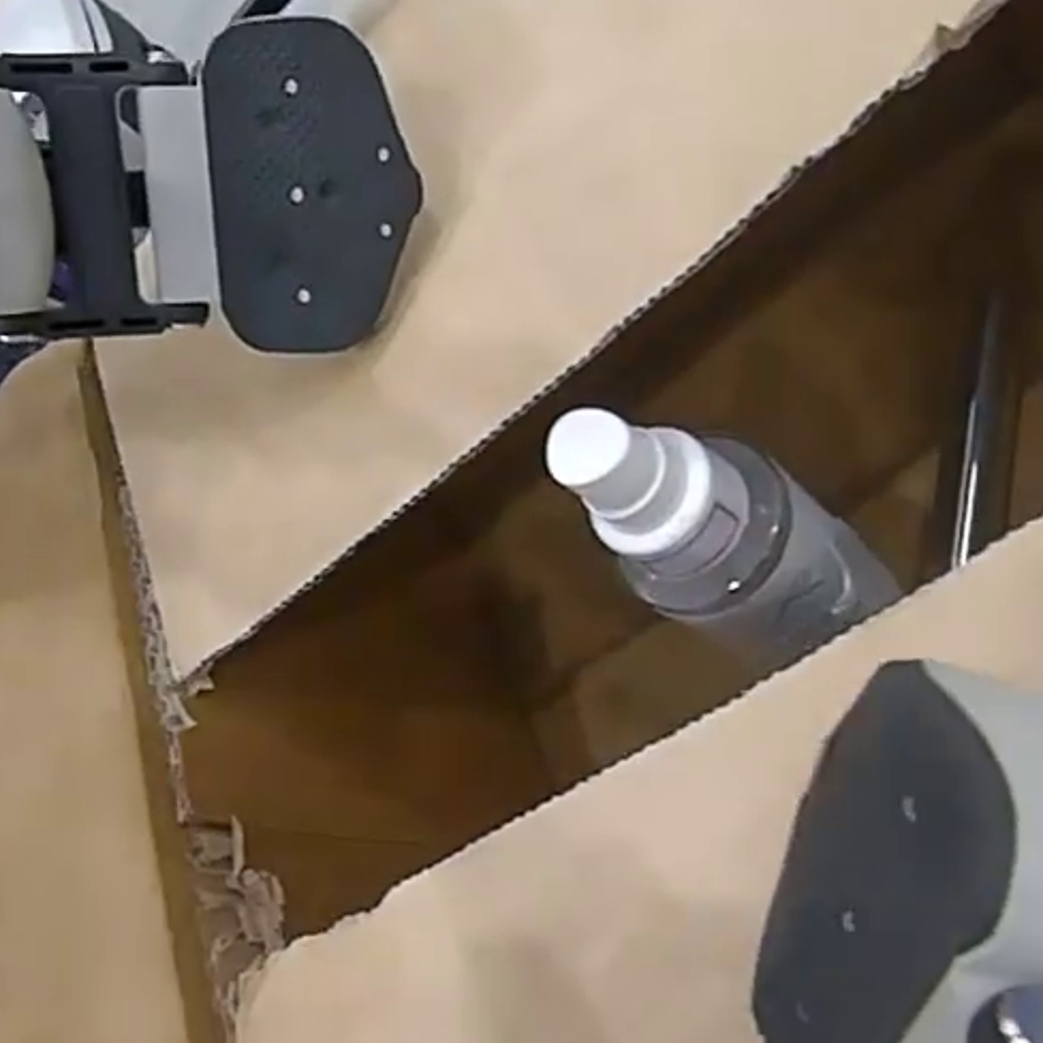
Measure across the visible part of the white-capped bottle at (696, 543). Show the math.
Physical size ≈ 4.0 cm
Opposite edges: (644, 603), (771, 459)
Apparent size = √((771 − 644)² + (603 − 459)²) = 192 px
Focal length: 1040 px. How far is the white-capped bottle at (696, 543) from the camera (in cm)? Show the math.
Distance = focal length × physical size ÷ apparent size = 1040 × 4.0 ÷ 192 = 21.7 cm
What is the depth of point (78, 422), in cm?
26.5
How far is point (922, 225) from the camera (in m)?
0.29
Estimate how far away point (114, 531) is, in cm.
24.8
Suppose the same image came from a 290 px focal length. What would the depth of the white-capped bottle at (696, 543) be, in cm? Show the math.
Distance = focal length × physical size ÷ apparent size = 290 × 4.0 ÷ 192 = 6.0 cm
